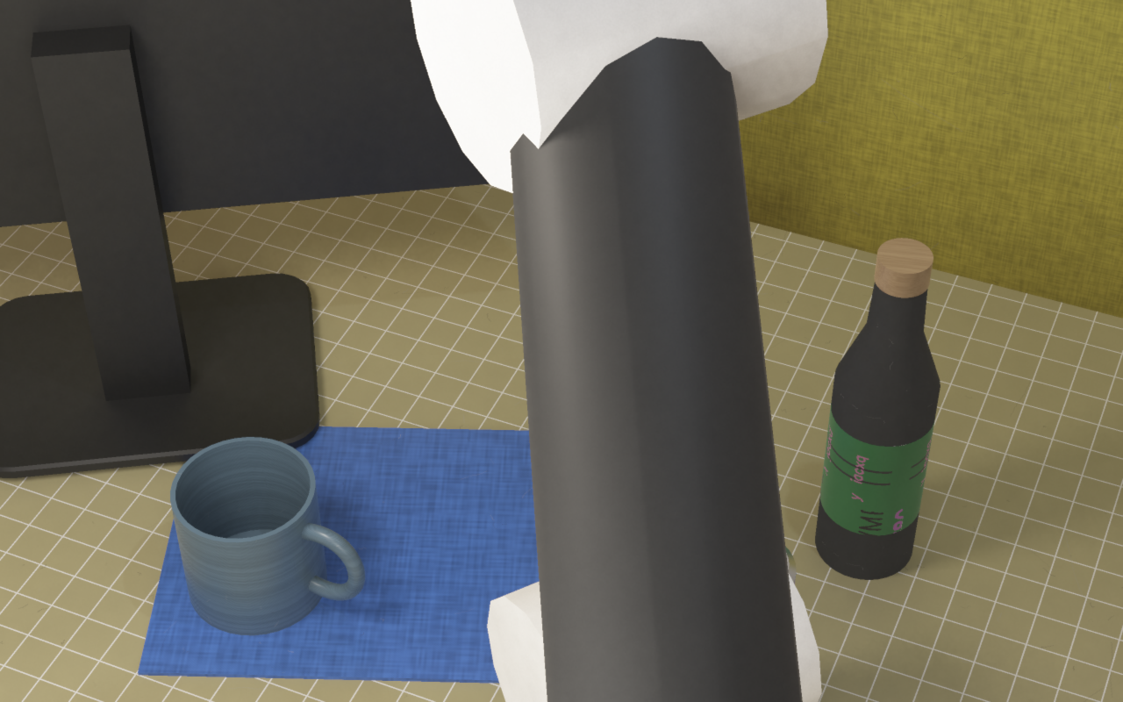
Q: For this image, determine the depth of the bottle near x=881, y=425. [m]
A: The camera is separated from the bottle near x=881, y=425 by 1.14 metres.
Q: Calculate the distance from the bottle near x=881, y=425 to the mug near x=265, y=564. [m]
A: Going straight from the bottle near x=881, y=425 to the mug near x=265, y=564 covers 0.36 metres.
Q: Depth-wise, how much farther is the mug near x=265, y=564 than point x=755, y=691? [m]
A: The extra depth of the mug near x=265, y=564 over point x=755, y=691 is 0.52 metres.
Q: Of point x=747, y=427 and point x=781, y=117, which has the smaller depth?
A: Of the two, point x=747, y=427 and point x=781, y=117, the one nearest the camera is point x=747, y=427.
Q: how far apart point x=747, y=427 and point x=781, y=117
[m]
A: Straight-line distance, point x=747, y=427 to point x=781, y=117: 0.88 metres.
Q: I want to know how far point x=820, y=413 is from the camera. [m]
A: The distance from the camera to point x=820, y=413 is 1.33 metres.
Q: So is point x=424, y=168 further from the camera than 2.3 metres, would you say?
A: nope
